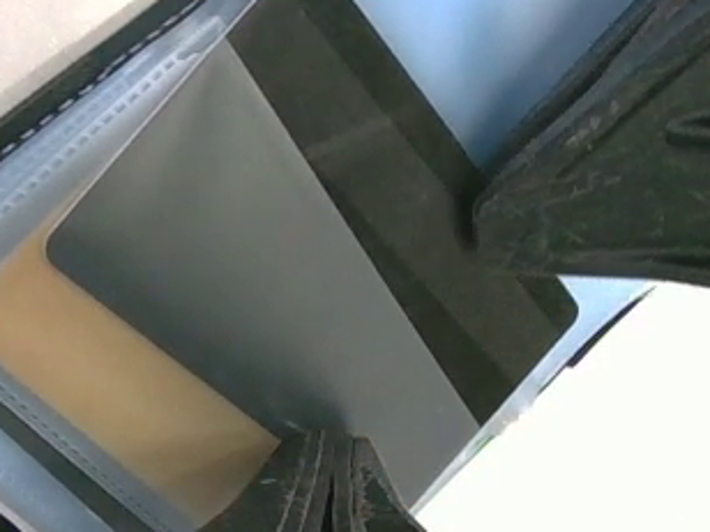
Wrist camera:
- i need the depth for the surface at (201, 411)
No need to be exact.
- 14 cm
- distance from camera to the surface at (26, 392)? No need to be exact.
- 12 cm
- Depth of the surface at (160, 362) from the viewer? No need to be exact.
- 13 cm
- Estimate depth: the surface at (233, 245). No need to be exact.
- 13 cm
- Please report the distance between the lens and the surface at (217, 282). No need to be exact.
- 13 cm
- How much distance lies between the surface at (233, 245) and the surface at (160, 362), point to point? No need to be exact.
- 2 cm
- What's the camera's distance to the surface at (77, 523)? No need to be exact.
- 13 cm
